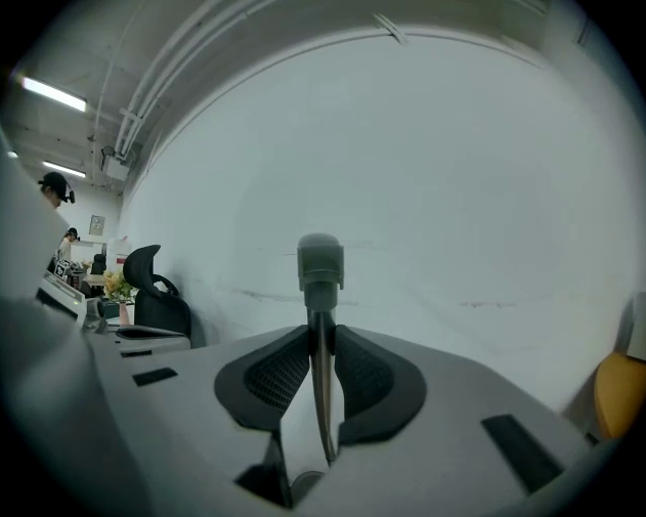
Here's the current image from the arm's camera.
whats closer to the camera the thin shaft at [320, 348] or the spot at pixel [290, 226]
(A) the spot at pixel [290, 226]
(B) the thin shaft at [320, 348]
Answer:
(B)
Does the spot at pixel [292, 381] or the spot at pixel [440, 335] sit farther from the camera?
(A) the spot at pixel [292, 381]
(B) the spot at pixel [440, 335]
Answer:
(B)
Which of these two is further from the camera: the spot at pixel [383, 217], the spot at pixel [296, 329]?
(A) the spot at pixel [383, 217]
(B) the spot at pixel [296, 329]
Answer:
(A)
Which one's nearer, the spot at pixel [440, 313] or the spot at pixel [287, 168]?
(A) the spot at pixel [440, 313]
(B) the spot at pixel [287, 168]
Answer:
(A)
